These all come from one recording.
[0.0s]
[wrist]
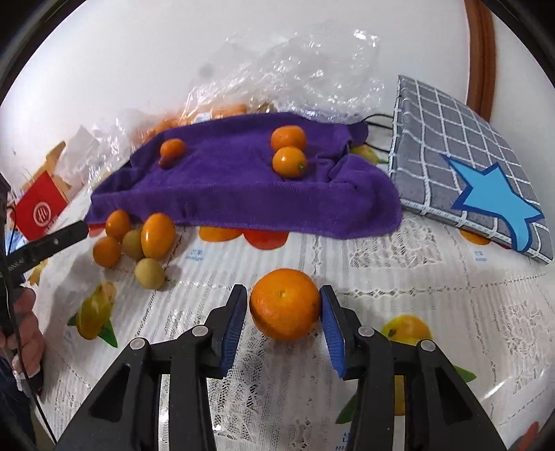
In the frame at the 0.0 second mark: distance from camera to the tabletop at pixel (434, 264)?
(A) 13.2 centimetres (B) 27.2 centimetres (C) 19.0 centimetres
(A)
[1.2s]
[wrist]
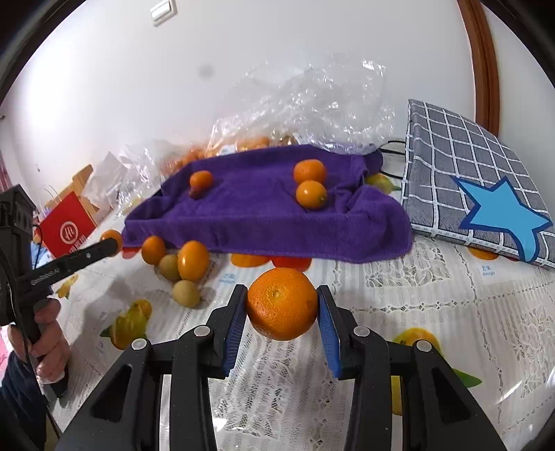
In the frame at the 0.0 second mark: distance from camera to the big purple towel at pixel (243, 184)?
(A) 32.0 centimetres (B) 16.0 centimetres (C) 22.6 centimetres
(B)
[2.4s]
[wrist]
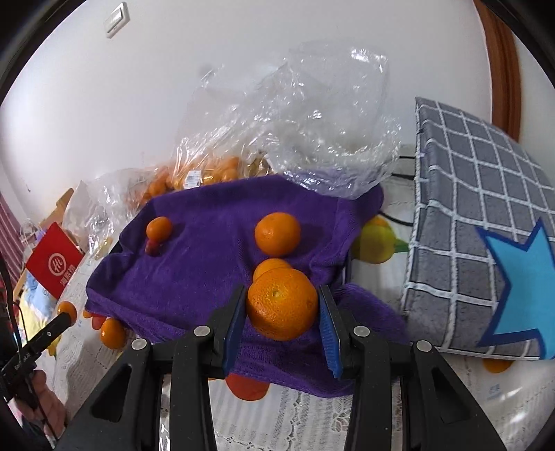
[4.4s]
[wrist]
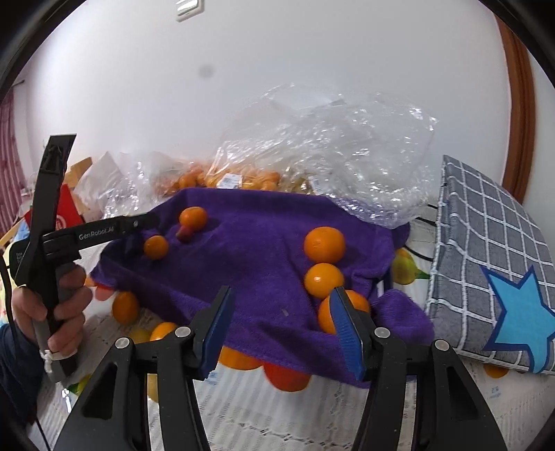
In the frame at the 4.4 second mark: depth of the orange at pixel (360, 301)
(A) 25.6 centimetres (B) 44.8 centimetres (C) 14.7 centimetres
(C)
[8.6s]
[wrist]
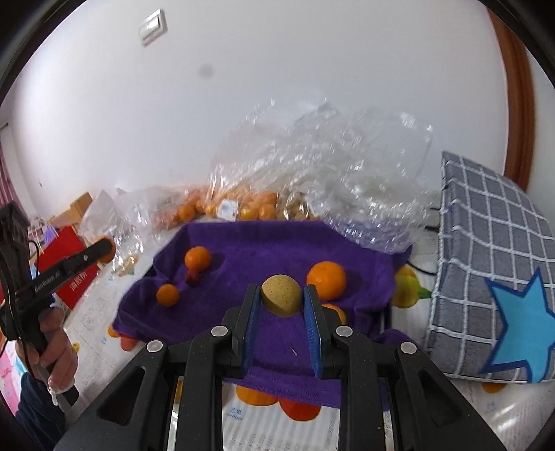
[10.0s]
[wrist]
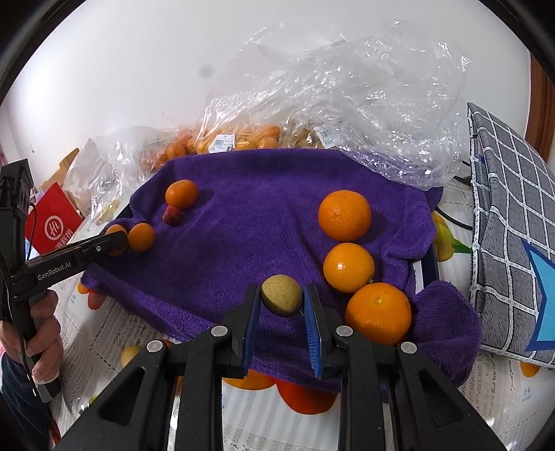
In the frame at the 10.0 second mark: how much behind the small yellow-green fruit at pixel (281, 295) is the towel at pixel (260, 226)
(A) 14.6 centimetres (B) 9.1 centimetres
(B)
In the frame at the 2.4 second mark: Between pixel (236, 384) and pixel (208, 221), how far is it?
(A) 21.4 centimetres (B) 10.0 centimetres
(A)
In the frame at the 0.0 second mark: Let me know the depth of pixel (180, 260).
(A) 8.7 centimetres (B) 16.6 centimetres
(B)
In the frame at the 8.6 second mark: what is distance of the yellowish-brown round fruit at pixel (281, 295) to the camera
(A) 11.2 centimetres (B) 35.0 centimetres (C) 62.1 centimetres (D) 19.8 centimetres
(A)
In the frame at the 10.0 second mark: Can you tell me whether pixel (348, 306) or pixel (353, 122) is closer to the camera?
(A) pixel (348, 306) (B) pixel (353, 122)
(A)
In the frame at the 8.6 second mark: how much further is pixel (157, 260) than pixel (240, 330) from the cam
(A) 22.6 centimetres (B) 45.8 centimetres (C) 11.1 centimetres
(A)
